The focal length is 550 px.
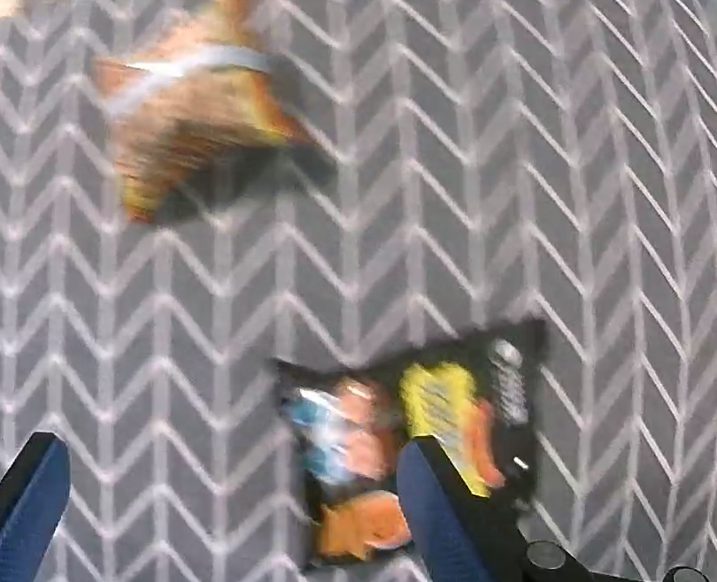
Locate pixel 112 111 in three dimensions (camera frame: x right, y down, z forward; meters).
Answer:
(-0.092, -0.071, 0.187)

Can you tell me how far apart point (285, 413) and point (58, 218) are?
140mm

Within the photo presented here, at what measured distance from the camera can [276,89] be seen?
0.768ft

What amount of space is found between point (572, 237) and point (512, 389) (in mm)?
73

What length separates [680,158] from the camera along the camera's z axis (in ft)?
0.79

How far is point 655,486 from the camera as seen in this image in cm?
23.2

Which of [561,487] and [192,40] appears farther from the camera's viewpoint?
[561,487]

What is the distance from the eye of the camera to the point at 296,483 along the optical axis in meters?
0.22

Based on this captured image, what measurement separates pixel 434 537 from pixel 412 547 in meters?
0.15

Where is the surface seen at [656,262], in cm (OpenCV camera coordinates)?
(14.8, -1.5, 23.8)

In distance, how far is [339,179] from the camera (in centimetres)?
23.3

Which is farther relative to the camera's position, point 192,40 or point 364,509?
point 364,509

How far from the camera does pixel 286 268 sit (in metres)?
0.23

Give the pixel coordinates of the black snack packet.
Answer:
[403, 431]

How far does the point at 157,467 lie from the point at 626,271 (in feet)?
0.77

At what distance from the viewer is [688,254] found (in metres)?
0.24

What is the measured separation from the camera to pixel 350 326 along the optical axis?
0.23 metres
